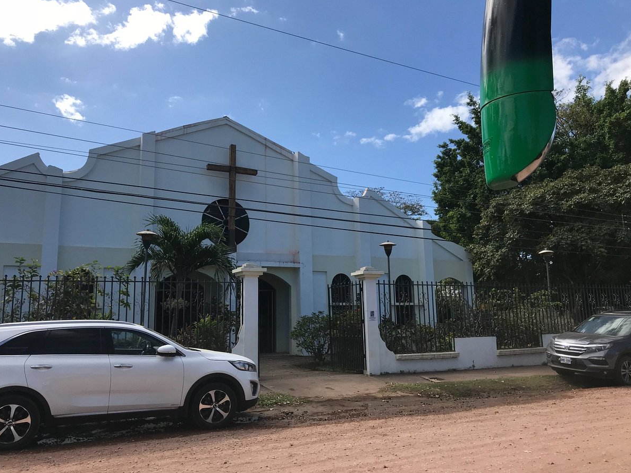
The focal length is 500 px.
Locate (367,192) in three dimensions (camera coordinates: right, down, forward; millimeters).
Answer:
(2066, -1757, 19978)

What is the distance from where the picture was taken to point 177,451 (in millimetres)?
5881

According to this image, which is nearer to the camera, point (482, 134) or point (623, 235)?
point (482, 134)

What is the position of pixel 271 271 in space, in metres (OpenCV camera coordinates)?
(-1.60, 1.30, 18.29)

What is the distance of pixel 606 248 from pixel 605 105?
30.8 ft

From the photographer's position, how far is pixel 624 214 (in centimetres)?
2002

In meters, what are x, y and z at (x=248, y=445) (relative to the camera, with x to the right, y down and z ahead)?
(-0.82, 2.57, 6.12)

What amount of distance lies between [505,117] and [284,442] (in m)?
5.27

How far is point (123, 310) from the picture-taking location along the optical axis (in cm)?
1496

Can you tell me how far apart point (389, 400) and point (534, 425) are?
2.98 m

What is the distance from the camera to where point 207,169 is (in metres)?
17.5

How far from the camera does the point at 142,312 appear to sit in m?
9.86

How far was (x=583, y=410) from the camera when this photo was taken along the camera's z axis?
814 cm

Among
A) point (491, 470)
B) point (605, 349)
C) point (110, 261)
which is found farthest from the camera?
point (110, 261)

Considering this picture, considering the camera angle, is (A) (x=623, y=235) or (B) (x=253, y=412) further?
(A) (x=623, y=235)

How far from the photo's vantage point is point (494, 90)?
2.10m

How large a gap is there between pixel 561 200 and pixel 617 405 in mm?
13811

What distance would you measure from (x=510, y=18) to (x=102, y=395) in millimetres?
6499

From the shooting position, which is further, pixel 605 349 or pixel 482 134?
pixel 605 349

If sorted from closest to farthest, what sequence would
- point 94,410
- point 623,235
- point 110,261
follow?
point 94,410, point 110,261, point 623,235

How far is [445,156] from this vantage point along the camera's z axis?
27.1 meters

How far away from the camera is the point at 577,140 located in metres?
23.7

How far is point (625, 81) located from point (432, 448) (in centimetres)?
2592
